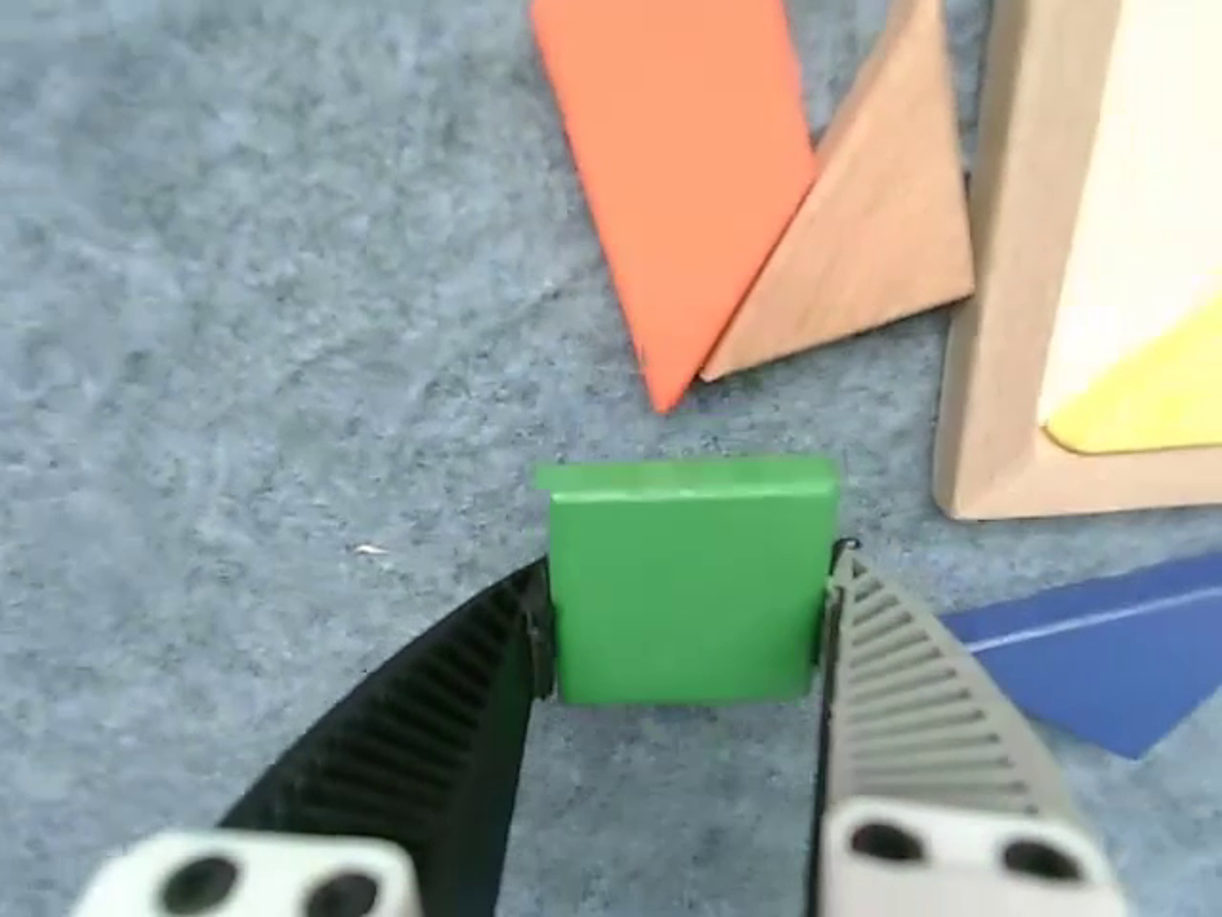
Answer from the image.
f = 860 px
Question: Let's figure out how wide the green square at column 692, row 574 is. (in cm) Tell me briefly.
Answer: The green square at column 692, row 574 has a width of 3.8 cm.

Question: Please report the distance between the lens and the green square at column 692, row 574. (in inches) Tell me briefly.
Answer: The green square at column 692, row 574 has a depth from the camera of 4.6 in.

